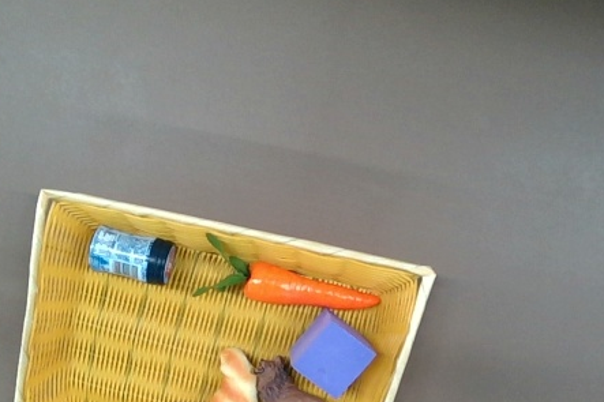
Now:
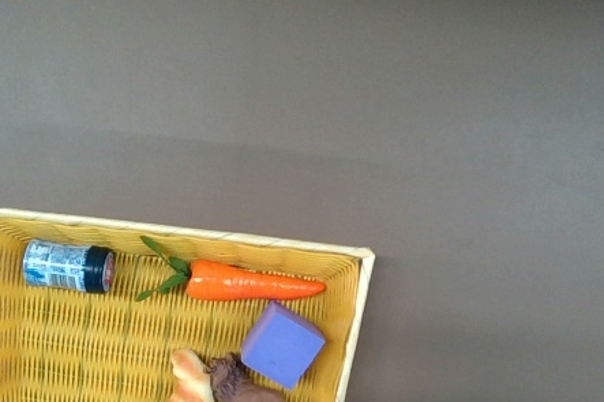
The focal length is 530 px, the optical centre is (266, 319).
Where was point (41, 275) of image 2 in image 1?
[105, 262]
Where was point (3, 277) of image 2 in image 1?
[67, 260]
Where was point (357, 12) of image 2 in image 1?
[441, 33]
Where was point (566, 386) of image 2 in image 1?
out of view
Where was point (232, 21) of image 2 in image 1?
[316, 31]
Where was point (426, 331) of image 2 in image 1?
[475, 355]
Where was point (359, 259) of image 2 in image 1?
[419, 277]
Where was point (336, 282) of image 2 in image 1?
[391, 297]
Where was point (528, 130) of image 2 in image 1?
[600, 164]
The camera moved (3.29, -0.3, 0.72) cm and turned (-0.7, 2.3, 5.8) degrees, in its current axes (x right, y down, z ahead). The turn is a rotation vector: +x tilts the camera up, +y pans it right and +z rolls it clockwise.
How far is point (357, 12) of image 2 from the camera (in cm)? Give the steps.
Match in image 1: (441, 33)
Lens distortion: small
Corrected for the turn = (441, 33) rotated by (0.7, -2.3, -5.8) degrees = (389, 13)
Disparity in x = 389 - 357 = 32 px
Pixels from centre = 389 - 266 = 123 px
Depth = (focal length * move right - pixels from centre * move ahead) / disparity = (530 * 3.29 - 123 * 0.72) / 32 = (1743.7 - 88.56) / 32 = 1655.14 / 32 = 51.7 cm
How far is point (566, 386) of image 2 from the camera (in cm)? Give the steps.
Match in image 1: out of view, so can't triangulate
Depth ≈ 59.5 cm
